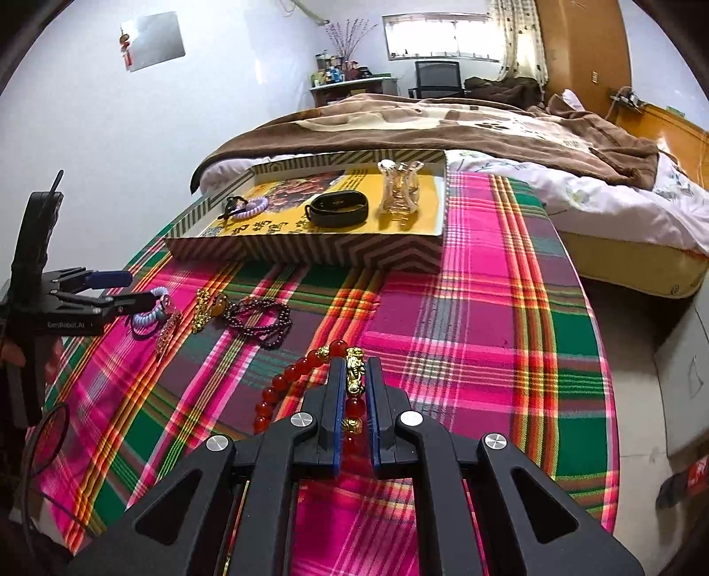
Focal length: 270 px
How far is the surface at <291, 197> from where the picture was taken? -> 34.8 centimetres.
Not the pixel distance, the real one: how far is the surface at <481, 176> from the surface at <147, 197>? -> 153.1 centimetres.
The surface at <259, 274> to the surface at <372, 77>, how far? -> 277.7 centimetres.
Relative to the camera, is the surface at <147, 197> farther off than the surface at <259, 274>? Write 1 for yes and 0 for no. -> 1
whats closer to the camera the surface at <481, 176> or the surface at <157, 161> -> The surface at <481, 176>.
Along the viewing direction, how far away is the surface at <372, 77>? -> 201.7 centimetres.
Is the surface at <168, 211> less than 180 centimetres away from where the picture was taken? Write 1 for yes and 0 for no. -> 1
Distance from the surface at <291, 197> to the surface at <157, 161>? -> 136.2 centimetres.
